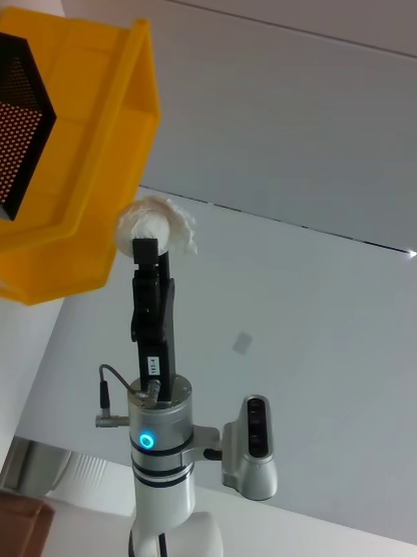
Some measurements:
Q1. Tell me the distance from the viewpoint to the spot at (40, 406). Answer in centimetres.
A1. Close to 87.8 centimetres.

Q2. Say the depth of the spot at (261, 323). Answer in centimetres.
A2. It's roughly 90.6 centimetres from the lens.

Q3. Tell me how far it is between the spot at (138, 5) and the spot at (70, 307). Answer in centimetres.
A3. About 46.9 centimetres, straight-line.

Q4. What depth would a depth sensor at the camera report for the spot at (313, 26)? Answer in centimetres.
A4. I'd estimate 55.2 centimetres.

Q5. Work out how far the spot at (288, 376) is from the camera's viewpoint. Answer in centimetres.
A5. Approximately 88.6 centimetres.

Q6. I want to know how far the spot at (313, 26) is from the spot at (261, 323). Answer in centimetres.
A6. I'd say 46.1 centimetres.

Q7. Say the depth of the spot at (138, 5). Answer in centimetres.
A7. Estimated at 58.5 centimetres.

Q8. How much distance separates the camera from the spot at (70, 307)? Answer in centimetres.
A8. It's 91.4 centimetres away.

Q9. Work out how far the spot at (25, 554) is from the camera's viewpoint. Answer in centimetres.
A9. Around 268.5 centimetres.

